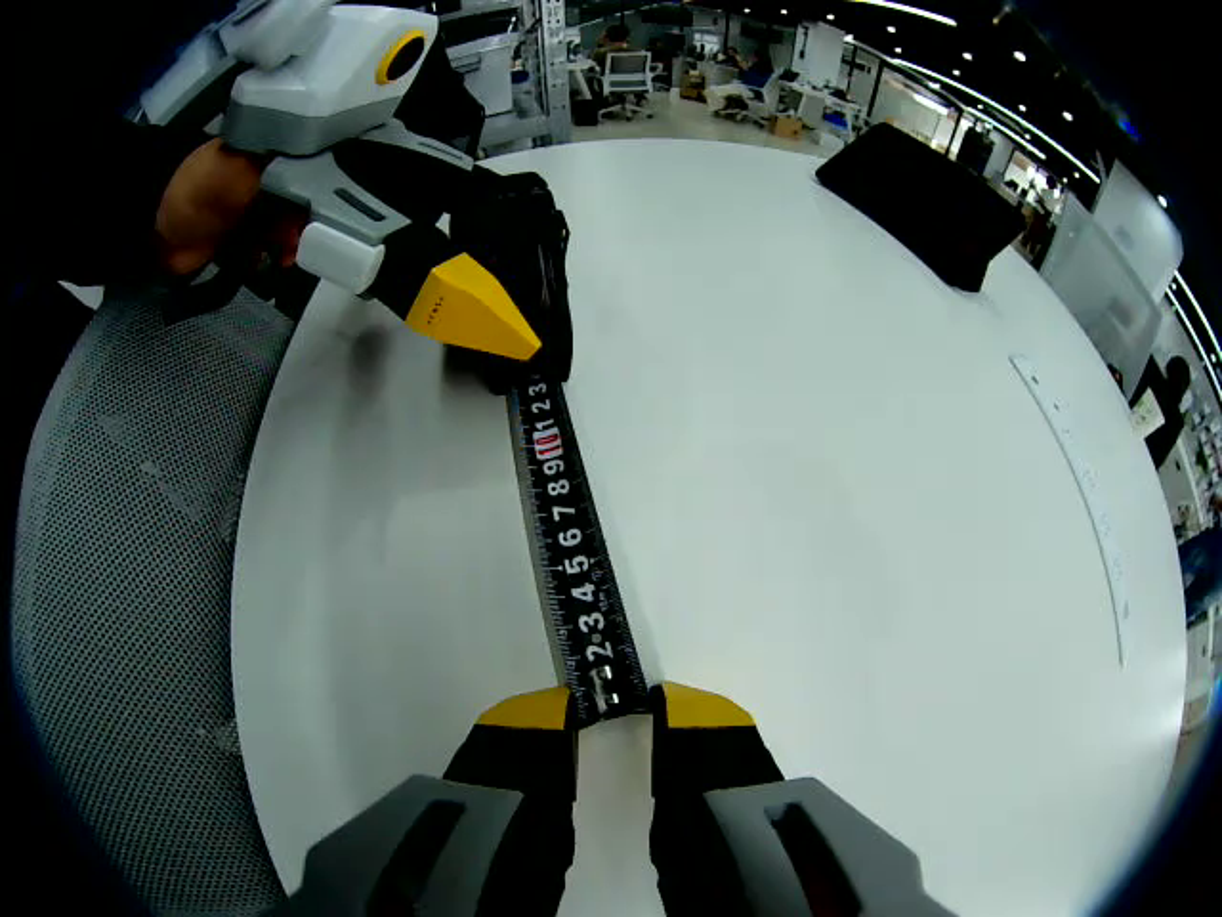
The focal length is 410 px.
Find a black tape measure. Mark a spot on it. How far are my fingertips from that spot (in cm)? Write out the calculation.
Where the fingertips would meet: at (628, 670), depth: about 12.5 cm
Black tape measure: at (579, 593), depth: about 11.9 cm
Ahead = object depth - fingertip depth = 11.9 - 12.5 = -0.6 cm
Right of the fingertips: about -1.5 cm
Down from the fingertips: about -2.9 cm
Total distance = sqrt(ahead^2 + right^2 + down^2) = sqrt((-0.6)^2 + (-1.5)^2 + (-2.9)^2) = 3.3 cm
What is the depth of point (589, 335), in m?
0.19
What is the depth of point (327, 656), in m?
0.13
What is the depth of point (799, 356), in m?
0.19
